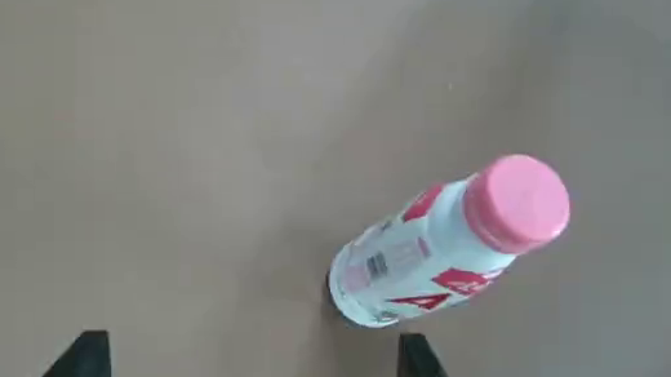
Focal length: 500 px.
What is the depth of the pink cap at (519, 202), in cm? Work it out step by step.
Physical span: about 4.3 cm
Edge pixels: (475, 232), (558, 177)
Span in the image = sqrt((558 - 475)^2 + (232 - 177)^2) = 100 px
Distance from the camera = focal length * physical span / span in the image = 500 * 4.3 / 100 = 21.5 cm
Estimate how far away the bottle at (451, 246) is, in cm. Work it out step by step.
Physical span: about 5.7 cm
Edge pixels: (418, 196), (480, 291)
Span in the image = sqrt((480 - 418)^2 + (291 - 196)^2) = 113 px
Distance from the camera = focal length * physical span / span in the image = 500 * 5.7 / 113 = 25.2 cm
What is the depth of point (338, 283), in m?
0.36
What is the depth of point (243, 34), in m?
0.46
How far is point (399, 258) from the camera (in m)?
0.27
